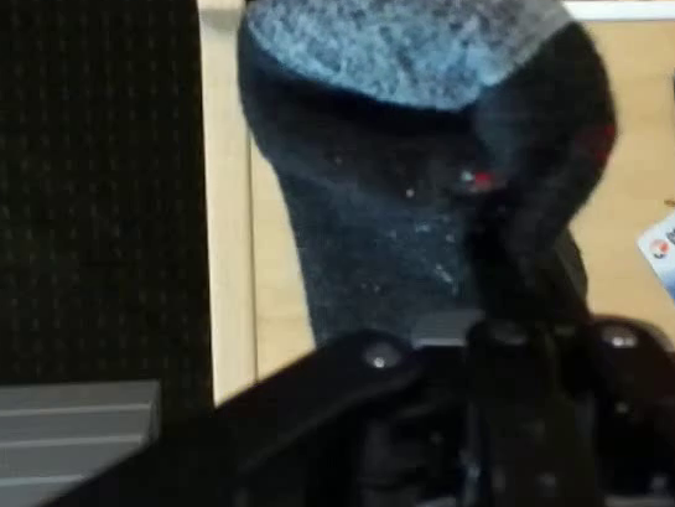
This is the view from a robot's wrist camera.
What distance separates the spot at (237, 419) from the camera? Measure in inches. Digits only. 4.2
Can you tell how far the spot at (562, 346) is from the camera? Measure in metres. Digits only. 0.132
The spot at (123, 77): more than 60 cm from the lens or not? Yes
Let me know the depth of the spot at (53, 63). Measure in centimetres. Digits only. 105.7
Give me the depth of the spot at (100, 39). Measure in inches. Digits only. 41.5
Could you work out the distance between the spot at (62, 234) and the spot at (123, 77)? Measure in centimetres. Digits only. 20.3
